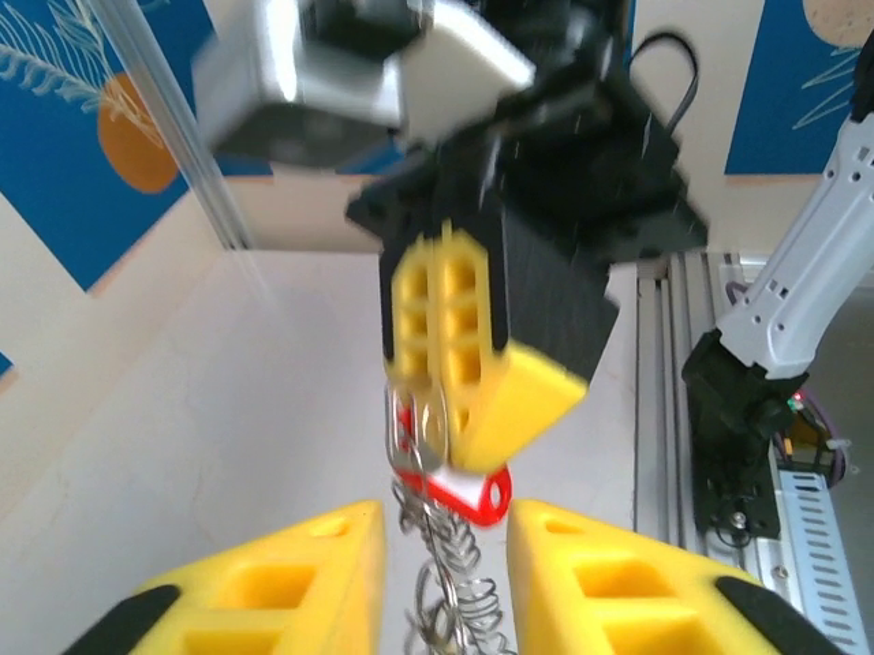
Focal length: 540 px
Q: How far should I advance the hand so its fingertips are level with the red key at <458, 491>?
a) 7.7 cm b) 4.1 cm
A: b
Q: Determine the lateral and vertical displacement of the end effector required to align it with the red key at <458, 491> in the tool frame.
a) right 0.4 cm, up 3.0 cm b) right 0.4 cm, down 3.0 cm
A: b
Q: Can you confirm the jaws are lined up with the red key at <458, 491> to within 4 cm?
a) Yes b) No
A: a
